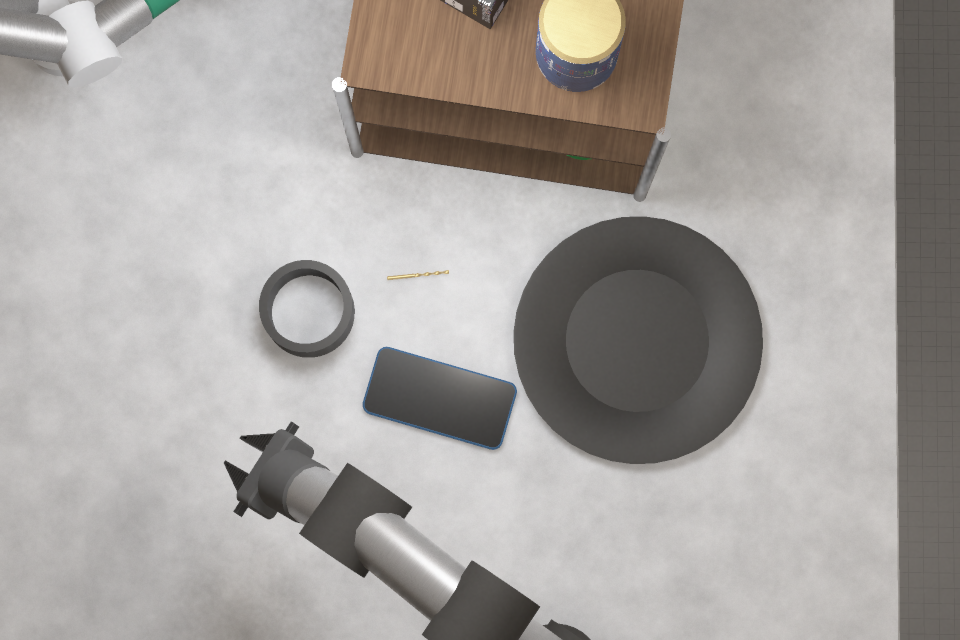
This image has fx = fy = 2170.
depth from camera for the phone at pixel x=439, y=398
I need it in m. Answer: around 2.19m
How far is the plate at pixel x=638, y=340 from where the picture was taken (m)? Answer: around 2.20m
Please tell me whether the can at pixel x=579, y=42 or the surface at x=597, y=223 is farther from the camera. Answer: the surface at x=597, y=223
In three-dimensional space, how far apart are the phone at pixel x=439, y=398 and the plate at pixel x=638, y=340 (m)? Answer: around 0.21m
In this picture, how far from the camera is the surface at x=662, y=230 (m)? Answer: around 2.21m
